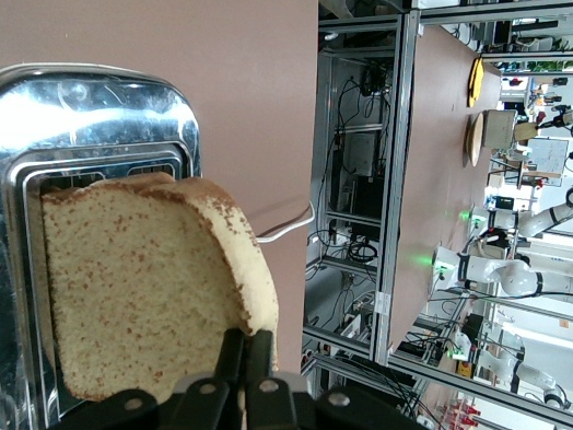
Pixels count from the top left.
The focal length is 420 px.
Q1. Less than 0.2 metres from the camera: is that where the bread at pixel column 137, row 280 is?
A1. Yes.

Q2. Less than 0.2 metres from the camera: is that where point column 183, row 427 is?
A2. Yes.

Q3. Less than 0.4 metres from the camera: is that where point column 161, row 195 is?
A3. Yes.

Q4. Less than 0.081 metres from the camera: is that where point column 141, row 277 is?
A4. No.

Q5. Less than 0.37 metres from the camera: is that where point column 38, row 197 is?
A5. Yes.

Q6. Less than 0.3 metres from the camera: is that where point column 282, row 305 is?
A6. No.

